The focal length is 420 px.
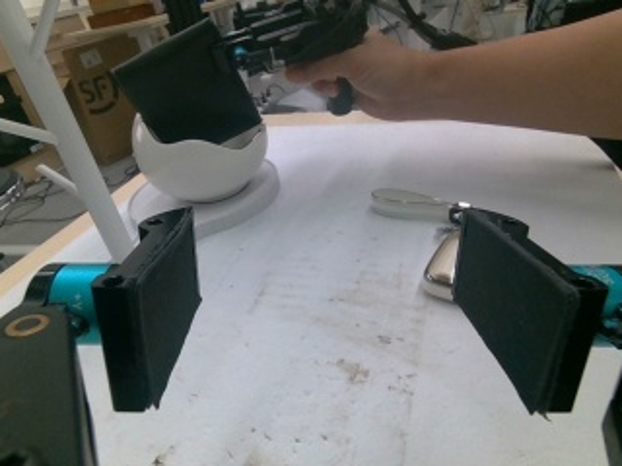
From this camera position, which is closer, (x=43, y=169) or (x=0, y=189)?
(x=43, y=169)

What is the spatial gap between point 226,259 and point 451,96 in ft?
0.785

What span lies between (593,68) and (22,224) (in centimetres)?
225.8

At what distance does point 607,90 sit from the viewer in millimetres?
312

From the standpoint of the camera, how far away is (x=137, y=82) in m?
0.349

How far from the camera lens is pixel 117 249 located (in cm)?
32.9

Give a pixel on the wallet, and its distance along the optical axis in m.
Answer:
[191, 90], 0.366 m

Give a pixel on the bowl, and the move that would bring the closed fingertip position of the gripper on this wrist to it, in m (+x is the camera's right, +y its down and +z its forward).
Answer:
(197, 166), offset (-0.108, -0.067, 0.263)

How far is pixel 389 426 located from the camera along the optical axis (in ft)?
0.711

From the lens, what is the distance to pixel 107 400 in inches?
9.89

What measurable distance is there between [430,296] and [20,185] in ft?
3.565

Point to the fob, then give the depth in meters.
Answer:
(442,266), 0.294 meters

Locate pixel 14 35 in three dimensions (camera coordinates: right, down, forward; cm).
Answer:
(-17.8, -11.9, 24.1)

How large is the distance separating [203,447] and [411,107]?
0.322m

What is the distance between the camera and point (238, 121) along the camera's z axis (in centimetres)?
39.2

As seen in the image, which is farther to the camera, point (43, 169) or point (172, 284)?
point (43, 169)

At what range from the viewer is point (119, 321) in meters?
0.072

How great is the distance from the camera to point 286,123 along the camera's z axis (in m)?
0.647

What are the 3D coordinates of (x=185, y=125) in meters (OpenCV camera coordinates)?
(-0.115, -0.099, 0.378)

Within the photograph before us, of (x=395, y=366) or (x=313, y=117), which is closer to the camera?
(x=395, y=366)
